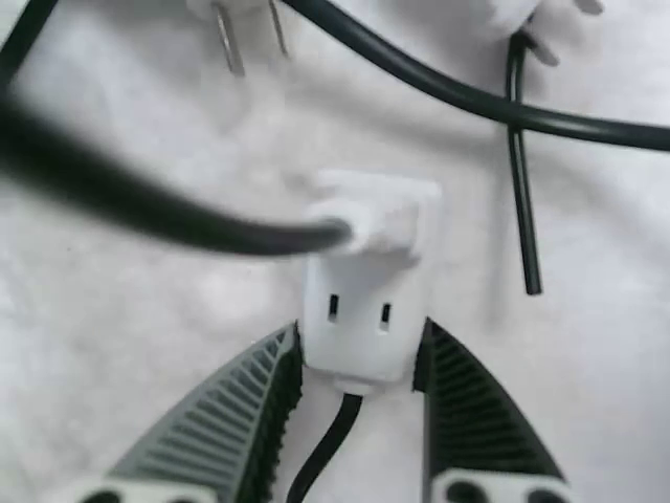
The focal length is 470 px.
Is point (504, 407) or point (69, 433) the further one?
point (69, 433)

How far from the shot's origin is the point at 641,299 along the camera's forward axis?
0.120 metres

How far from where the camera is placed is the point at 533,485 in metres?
0.075

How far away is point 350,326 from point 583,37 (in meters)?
0.084

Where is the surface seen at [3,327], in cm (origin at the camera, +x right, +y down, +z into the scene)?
(-10.0, 2.3, 14.3)

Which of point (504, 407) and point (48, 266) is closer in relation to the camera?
point (504, 407)

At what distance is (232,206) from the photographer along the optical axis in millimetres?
126

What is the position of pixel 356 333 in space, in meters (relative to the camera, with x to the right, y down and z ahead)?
(0.005, 0.019, 0.108)

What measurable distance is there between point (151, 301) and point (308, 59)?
0.259 feet

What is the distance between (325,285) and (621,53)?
0.085 meters

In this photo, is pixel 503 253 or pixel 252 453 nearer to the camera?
pixel 252 453

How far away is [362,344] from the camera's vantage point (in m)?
0.108

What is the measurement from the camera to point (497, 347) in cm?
12.7

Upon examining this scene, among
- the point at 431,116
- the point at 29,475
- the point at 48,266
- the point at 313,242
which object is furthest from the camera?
the point at 29,475

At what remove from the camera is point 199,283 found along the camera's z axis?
132mm

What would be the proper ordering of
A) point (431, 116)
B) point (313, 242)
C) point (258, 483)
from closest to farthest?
point (313, 242)
point (258, 483)
point (431, 116)

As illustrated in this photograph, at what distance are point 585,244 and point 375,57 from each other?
69 millimetres

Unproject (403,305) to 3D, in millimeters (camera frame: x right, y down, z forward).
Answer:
(15, 12, 104)

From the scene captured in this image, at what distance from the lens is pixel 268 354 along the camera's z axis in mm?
110

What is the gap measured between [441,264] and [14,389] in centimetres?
13.7

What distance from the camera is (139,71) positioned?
0.119 m

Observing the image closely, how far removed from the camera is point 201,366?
139 millimetres
